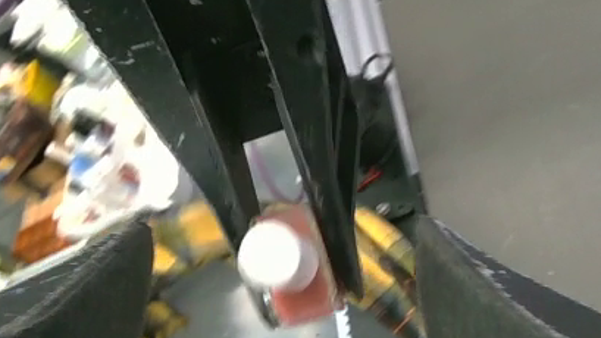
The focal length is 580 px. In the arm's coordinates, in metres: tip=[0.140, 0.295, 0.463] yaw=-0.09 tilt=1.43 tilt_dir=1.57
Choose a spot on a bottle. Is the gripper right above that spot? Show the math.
Bottle: at (284, 259)
Spot straight below the gripper: (283, 228)
Error right in the picture ≈ -0.001 m
Error up in the picture ≈ -0.007 m
Picture right, in the arm's axes = (cos(yaw), sin(yaw)) = (cos(-0.09), sin(-0.09)) = (0.996, -0.090)
Picture up, in the arm's axes = (-sin(yaw), cos(yaw)) = (0.090, 0.996)
Move = error right * picture right + error up * picture up = -0.001 * (0.996, -0.090) + (-0.007) * (0.090, 0.996) = (-0.002, -0.007) m
New position = tip + move = (0.140, 0.295) + (-0.002, -0.007) = (0.138, 0.288) m
Distance to move = sqrt((-0.002)^2 + (-0.007)^2) = 0.007 m
Lined up (within 0.02 m)? 0.007 < 0.02, so yes
